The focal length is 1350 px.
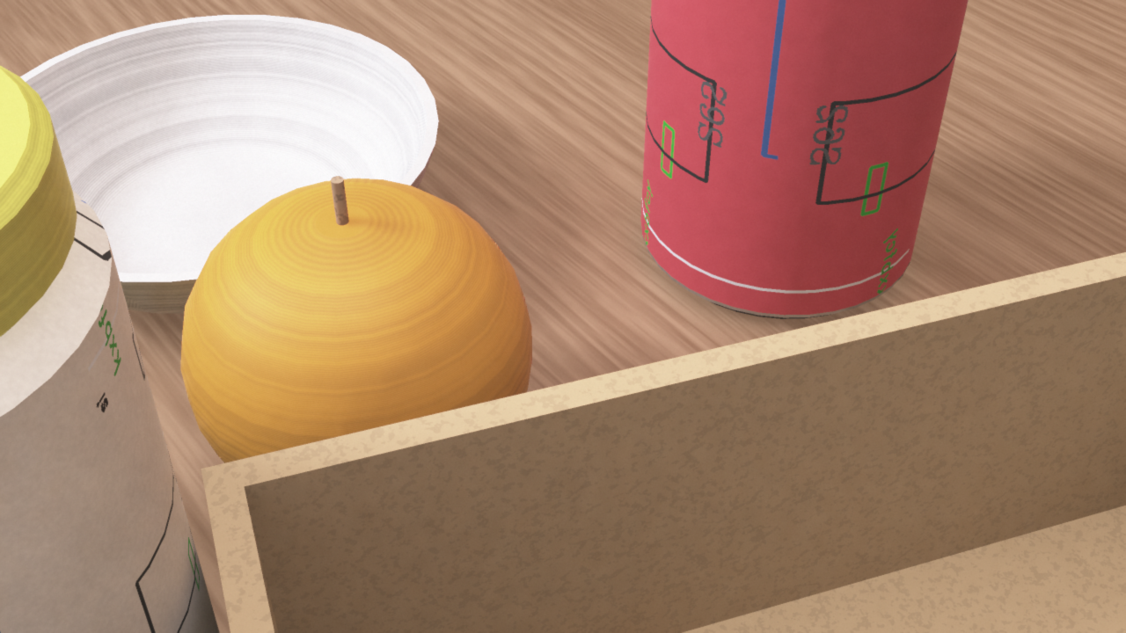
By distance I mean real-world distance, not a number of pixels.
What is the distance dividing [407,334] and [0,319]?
11.9cm

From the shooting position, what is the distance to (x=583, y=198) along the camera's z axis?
388 mm

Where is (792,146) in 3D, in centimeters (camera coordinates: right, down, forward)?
(5.2, -3.9, 30.9)

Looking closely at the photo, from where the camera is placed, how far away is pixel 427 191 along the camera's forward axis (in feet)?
1.28

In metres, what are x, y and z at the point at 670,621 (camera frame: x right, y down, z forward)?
(0.021, 0.061, 0.269)

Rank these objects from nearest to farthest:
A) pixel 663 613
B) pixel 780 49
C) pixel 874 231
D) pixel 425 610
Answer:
1. pixel 425 610
2. pixel 663 613
3. pixel 780 49
4. pixel 874 231

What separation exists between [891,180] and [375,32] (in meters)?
0.21

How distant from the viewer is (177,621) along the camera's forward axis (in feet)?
0.62

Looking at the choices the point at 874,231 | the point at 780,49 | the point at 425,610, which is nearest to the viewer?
the point at 425,610

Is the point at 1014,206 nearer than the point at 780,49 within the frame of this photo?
No

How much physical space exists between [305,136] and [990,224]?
0.20 meters

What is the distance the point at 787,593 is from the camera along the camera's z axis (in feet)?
0.91

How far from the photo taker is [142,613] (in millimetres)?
178

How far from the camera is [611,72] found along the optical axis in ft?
1.44

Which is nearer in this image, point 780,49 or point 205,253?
point 780,49

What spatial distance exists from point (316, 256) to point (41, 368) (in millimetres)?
116

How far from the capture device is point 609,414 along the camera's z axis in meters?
0.22

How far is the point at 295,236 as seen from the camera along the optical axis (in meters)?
0.27

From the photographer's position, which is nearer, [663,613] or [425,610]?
[425,610]

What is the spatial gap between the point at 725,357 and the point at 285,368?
8.4cm

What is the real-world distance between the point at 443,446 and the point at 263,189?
190 millimetres

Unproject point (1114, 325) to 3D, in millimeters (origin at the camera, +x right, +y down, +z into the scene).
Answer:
(103, 2, 253)

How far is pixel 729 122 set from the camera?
0.31 metres
